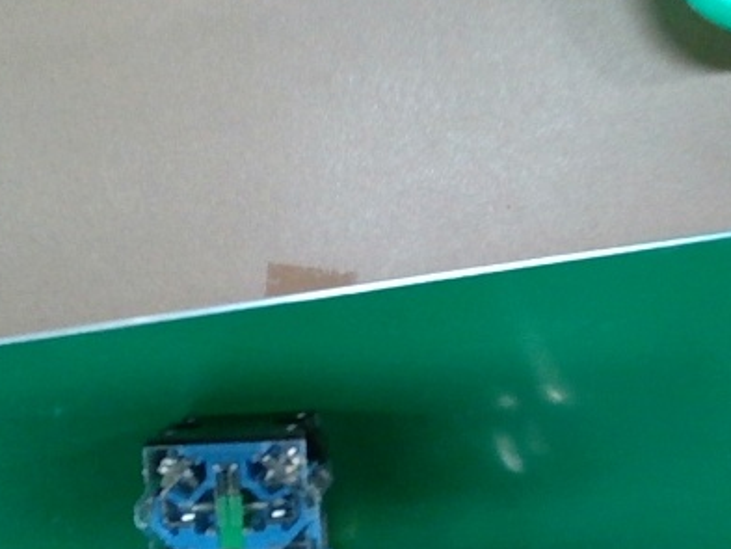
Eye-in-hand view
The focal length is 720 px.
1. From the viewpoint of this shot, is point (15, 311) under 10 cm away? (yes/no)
No
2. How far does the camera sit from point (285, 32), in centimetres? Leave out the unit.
24.1
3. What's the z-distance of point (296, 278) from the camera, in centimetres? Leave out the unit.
23.9
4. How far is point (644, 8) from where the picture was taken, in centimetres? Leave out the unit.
23.2
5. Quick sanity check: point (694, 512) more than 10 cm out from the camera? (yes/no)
Yes
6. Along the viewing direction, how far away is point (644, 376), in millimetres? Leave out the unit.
162
